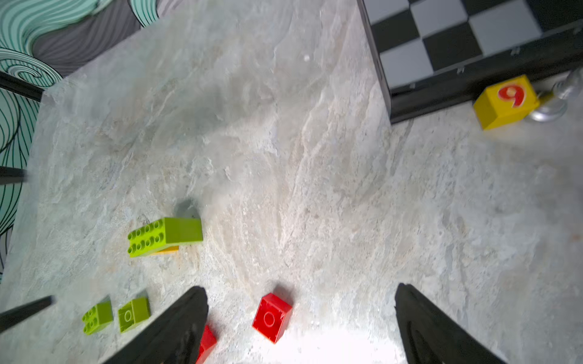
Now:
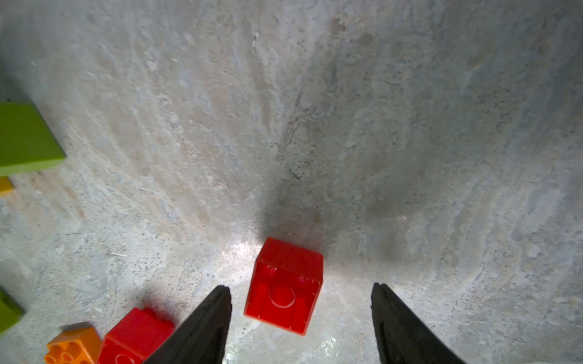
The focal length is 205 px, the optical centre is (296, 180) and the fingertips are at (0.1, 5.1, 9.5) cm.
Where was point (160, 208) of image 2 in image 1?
[230, 269]
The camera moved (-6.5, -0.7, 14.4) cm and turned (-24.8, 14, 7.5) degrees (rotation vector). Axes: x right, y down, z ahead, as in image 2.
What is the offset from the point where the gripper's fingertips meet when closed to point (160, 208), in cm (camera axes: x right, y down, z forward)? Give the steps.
Match in image 1: (230, 269)
Lens distortion: small, but non-square pixels can throw off triangulation
Estimated depth ≈ 11.7 cm
Right of the camera = (x − centre x) × depth ÷ focal length = (160 − 296) × 11.7 ÷ 205 = -7.8 cm
Down from the camera = (y − centre y) × depth ÷ focal length = (208 − 180) × 11.7 ÷ 205 = 1.6 cm
Offset = (right, down, depth) − fingertips = (-7.8, 1.6, 11.7) − (0.1, 5.1, 9.5) = (-7.9, -3.5, 2.2) cm
Is that point where the fingertips would close? no
